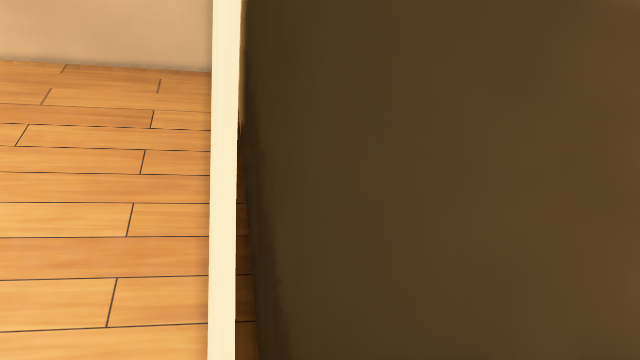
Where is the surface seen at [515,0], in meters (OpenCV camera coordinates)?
(0.067, -0.061, 0.173)

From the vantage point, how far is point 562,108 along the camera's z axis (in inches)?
5.88

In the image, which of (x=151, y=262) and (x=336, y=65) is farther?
(x=151, y=262)

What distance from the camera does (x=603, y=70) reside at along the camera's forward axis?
13.4 cm

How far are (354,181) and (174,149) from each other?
4.411 ft

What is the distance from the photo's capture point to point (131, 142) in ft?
5.292

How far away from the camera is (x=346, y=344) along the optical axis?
37.7 centimetres

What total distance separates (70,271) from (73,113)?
780mm

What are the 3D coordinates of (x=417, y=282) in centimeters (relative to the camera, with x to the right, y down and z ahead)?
(4.8, 5.1, 25.1)

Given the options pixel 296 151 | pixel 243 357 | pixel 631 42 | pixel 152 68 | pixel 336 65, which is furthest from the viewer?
pixel 152 68

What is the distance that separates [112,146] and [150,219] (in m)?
0.395

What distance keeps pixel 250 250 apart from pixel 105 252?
1.109 ft

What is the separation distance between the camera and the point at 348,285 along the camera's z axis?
37.4 cm

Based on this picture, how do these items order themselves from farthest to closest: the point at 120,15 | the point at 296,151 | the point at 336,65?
the point at 120,15 → the point at 296,151 → the point at 336,65

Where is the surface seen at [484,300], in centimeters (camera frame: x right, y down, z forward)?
(6.1, 4.5, 19.0)

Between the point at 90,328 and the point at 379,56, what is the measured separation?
934 millimetres

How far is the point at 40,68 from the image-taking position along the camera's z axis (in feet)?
6.485

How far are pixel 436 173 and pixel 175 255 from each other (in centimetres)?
107.8

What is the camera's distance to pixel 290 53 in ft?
2.189

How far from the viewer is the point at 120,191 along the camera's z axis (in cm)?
139.5

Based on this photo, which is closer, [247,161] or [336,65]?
[336,65]

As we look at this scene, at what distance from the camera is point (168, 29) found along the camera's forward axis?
6.685 feet

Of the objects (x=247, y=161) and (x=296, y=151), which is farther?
(x=247, y=161)
